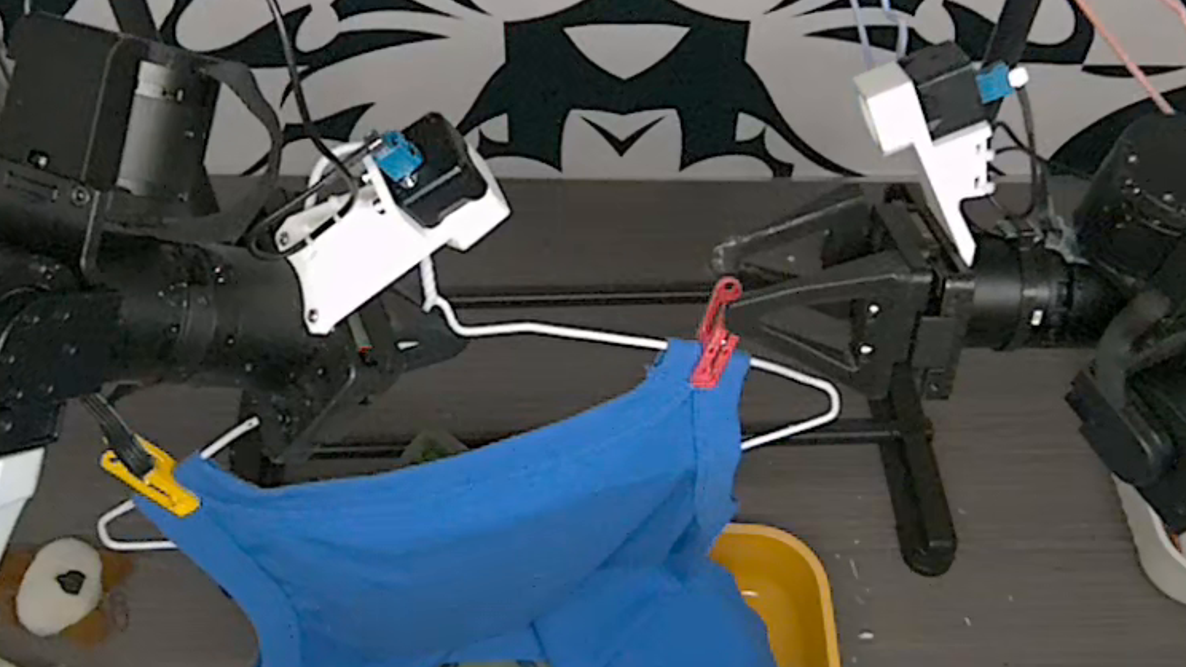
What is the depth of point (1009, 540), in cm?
96.1
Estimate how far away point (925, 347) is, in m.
0.527
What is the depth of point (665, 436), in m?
0.603
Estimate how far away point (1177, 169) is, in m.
0.492
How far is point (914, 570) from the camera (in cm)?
96.8
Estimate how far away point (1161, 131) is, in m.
0.500
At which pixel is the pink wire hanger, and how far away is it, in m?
(1092, 11), 1.153 m
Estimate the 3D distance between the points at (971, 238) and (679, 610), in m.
0.364
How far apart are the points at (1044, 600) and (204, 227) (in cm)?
75.6
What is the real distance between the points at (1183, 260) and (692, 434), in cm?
23.6
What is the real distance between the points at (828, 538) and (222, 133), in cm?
68.4
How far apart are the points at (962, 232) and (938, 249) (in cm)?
1.3
